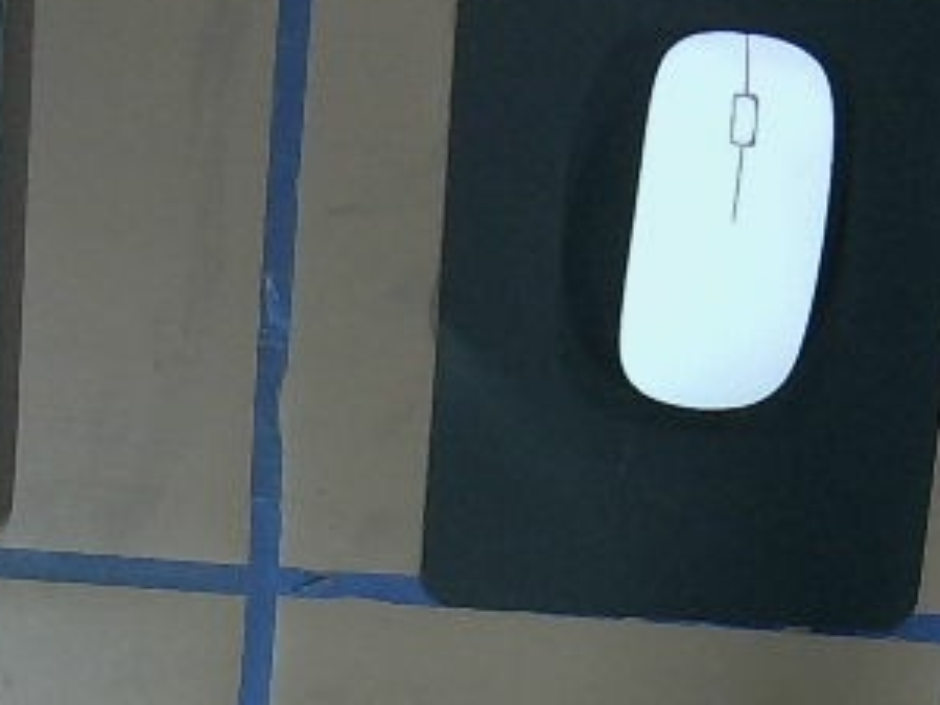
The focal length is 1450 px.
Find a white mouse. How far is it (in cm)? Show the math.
Pixel: (741, 108)
Endpoints: (704, 407), (754, 34)
Span in pixels = sqrt((754 - 704)**2 + (407 - 34)**2) = 376 px
True span ~ 11.2 cm
Distance from the camera = focal length * true span / span in pixels = 1450 * 11.2 / 376 = 43.2 cm
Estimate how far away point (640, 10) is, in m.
0.446
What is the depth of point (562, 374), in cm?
46.5
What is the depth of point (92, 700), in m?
0.480
